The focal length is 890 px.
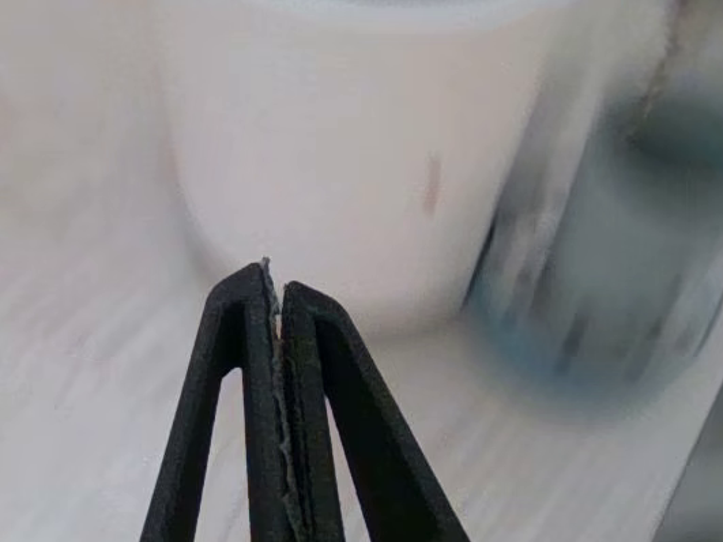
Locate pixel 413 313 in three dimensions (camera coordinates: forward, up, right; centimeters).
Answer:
(50.3, -2.4, 2.6)

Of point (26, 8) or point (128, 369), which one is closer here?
point (128, 369)

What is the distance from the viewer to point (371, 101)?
0.35 metres

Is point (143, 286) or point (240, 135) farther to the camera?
point (143, 286)

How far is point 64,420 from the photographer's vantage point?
0.48 meters

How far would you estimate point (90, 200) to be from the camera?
0.56m

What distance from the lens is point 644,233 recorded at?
1.287 ft

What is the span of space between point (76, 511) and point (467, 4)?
0.31 m

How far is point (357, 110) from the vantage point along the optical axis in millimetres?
356

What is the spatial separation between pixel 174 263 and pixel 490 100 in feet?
0.81

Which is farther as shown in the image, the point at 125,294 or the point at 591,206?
the point at 125,294

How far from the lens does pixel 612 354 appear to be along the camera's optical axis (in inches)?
18.46

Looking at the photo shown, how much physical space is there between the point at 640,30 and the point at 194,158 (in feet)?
1.14

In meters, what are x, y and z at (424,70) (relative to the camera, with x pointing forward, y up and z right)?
(0.340, 0.073, 0.021)

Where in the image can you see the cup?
[641, 202]

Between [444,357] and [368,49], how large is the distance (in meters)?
0.23

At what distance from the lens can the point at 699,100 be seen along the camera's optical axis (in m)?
0.42

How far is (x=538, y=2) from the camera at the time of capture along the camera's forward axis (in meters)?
0.33
